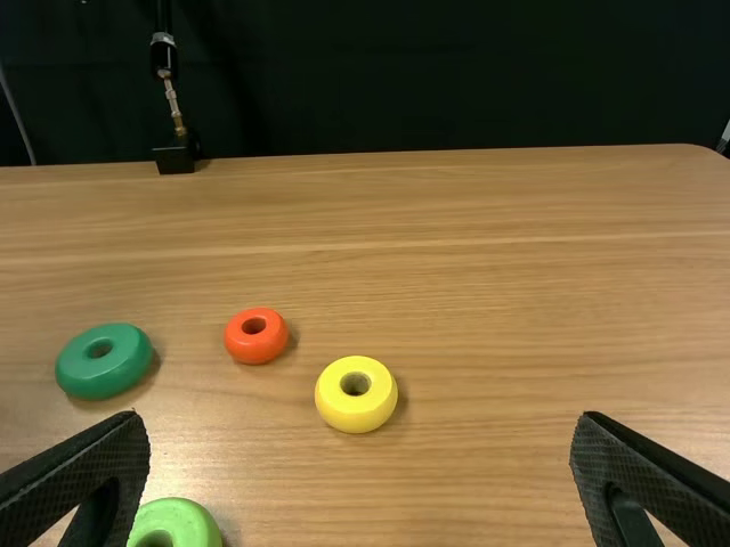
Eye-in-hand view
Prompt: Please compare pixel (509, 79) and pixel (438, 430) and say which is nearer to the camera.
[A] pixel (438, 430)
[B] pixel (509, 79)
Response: [A] pixel (438, 430)

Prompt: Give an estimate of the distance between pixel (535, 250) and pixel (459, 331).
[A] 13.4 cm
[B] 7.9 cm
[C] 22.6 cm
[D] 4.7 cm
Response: [A] 13.4 cm

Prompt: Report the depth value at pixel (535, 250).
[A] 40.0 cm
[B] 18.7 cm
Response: [A] 40.0 cm

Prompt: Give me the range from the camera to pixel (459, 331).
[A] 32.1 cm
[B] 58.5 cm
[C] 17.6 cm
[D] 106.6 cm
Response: [A] 32.1 cm

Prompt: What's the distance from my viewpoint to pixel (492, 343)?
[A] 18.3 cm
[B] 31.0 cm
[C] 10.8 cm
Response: [B] 31.0 cm

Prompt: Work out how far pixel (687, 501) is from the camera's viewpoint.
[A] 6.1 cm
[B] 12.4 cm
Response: [A] 6.1 cm

